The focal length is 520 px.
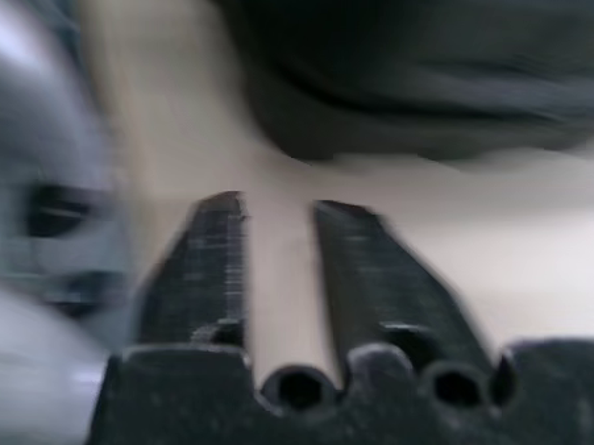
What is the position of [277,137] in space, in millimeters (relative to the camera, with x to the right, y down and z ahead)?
(-6, -25, 155)

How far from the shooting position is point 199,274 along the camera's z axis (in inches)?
2.90

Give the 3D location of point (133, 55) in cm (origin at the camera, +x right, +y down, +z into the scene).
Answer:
(-5.6, -5.7, 17.1)

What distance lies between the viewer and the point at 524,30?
0.122 meters

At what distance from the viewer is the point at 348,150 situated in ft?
0.493

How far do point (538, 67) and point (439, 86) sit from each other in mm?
27

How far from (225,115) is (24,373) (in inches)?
8.78

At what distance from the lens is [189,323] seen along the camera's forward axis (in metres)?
0.067

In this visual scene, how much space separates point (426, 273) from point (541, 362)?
0.020 metres

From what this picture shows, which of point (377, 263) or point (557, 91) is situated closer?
point (377, 263)

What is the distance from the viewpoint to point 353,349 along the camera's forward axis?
73 millimetres

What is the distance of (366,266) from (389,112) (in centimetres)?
6.9

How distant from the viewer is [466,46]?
121 millimetres

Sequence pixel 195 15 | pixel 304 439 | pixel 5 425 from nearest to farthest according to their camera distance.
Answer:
pixel 304 439 < pixel 195 15 < pixel 5 425

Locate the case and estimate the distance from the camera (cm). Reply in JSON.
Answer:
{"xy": [420, 3], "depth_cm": 10.9}

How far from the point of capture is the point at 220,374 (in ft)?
0.203

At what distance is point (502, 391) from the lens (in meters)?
0.064

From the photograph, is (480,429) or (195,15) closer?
(480,429)
